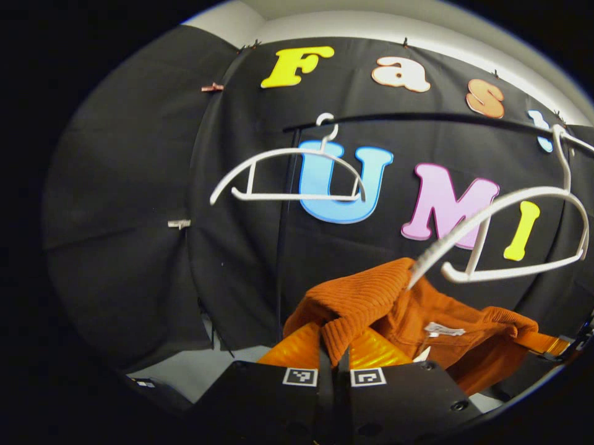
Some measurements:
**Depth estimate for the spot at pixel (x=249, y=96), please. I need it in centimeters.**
Approximately 69.9 cm.

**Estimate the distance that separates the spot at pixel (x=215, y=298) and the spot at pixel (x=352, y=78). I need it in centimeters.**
Estimated: 134.1 cm.

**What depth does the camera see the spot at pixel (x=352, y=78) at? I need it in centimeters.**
That's 54.9 cm.

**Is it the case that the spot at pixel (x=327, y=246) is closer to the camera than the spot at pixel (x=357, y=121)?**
no

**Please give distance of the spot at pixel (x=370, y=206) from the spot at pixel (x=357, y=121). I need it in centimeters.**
approx 41.2 cm

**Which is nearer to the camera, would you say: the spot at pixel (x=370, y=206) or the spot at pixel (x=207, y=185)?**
That's the spot at pixel (x=370, y=206).

